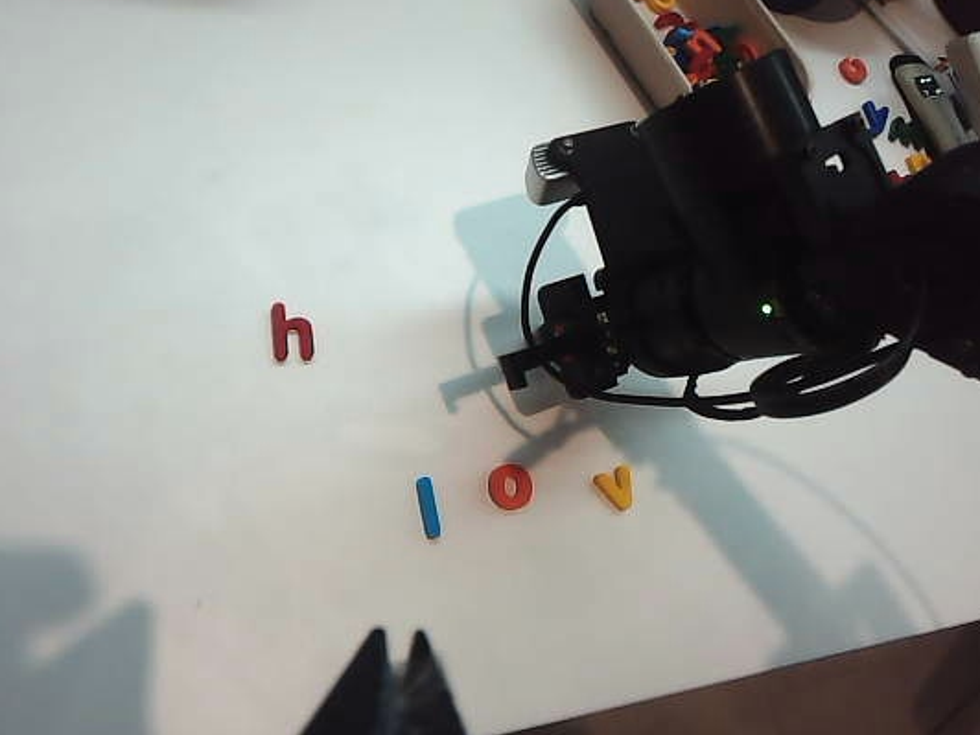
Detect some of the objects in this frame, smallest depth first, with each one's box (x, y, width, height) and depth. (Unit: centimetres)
1. red letter h: [271, 302, 44, 59]; 45.0 cm
2. red letter o: [488, 464, 44, 46]; 46.0 cm
3. yellow letter v: [593, 466, 39, 44]; 48.1 cm
4. grey digital device: [890, 55, 84, 100]; 69.8 cm

